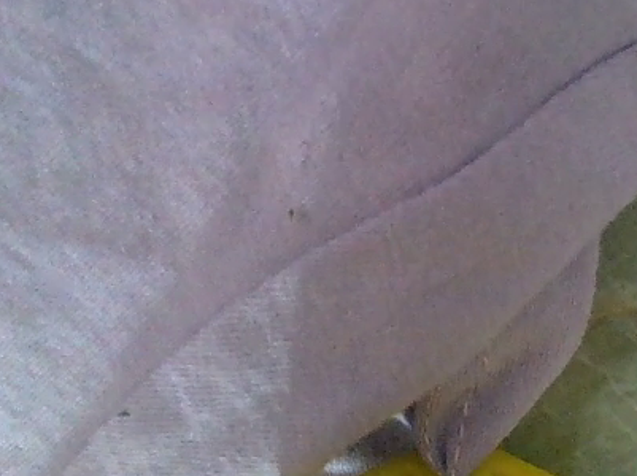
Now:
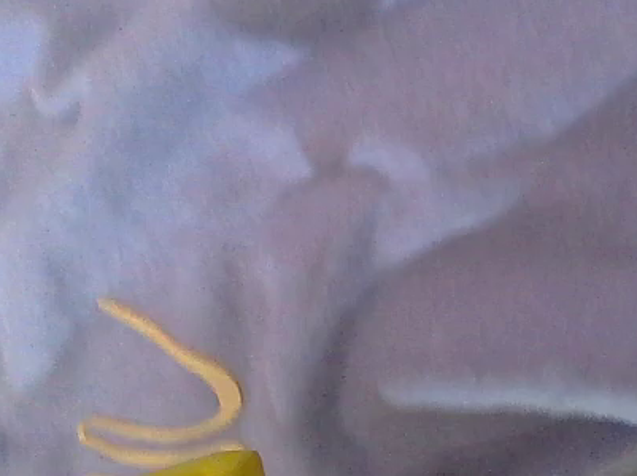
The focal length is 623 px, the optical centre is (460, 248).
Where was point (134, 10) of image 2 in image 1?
out of view
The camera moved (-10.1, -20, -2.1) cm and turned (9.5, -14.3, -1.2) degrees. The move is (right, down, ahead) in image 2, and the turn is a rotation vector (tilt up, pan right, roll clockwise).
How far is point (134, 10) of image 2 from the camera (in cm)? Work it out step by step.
Match in image 1: out of view, so can't triangulate
Depth ≈ 10.4 cm
